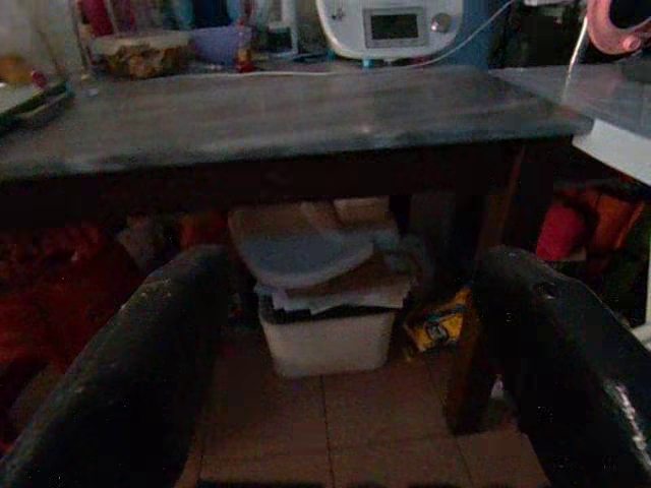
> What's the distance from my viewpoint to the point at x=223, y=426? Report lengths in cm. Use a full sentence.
The z-distance from the camera to the point at x=223, y=426 is 91.9 centimeters.
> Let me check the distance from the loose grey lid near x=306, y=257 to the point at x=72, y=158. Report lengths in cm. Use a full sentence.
Measured in 3D, the distance from the loose grey lid near x=306, y=257 to the point at x=72, y=158 is 55.4 centimeters.
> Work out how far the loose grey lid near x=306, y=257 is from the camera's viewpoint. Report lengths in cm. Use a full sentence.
Measured from the camera, the loose grey lid near x=306, y=257 is 92.1 centimeters away.
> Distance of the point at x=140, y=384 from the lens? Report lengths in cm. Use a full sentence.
The point at x=140, y=384 lies at roughly 5.9 centimeters from the camera.
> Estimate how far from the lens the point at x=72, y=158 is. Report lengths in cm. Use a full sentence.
The range from the camera to the point at x=72, y=158 is 42.4 centimeters.
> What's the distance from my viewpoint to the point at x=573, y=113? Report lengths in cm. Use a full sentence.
The point at x=573, y=113 appears at a camera distance of 49.5 centimeters.
